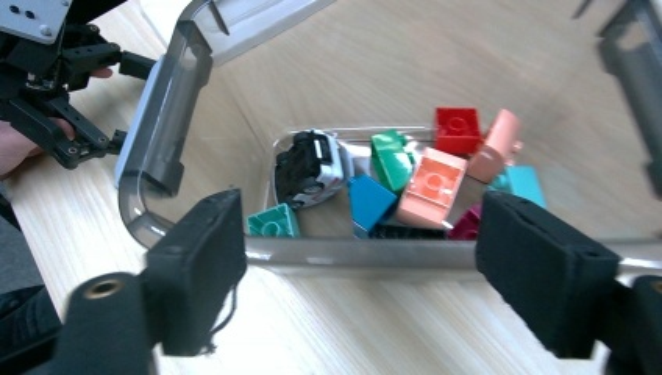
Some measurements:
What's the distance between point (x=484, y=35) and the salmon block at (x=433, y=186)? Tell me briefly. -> 7.6 inches
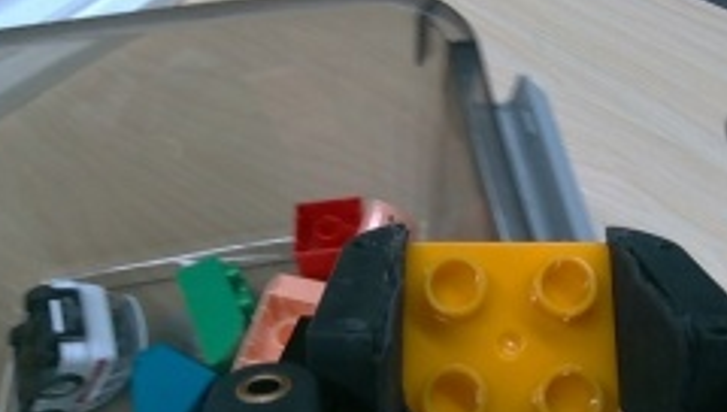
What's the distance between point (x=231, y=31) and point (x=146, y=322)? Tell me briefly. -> 5.7 inches
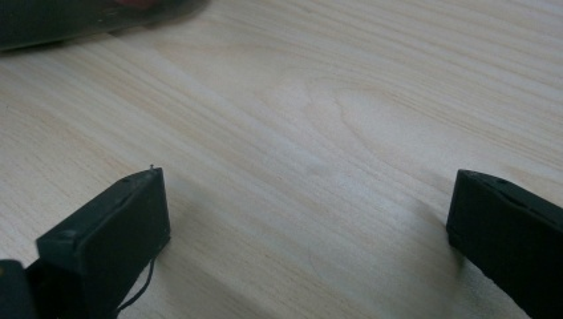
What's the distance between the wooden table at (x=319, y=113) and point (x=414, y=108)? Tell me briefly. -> 1.6 inches
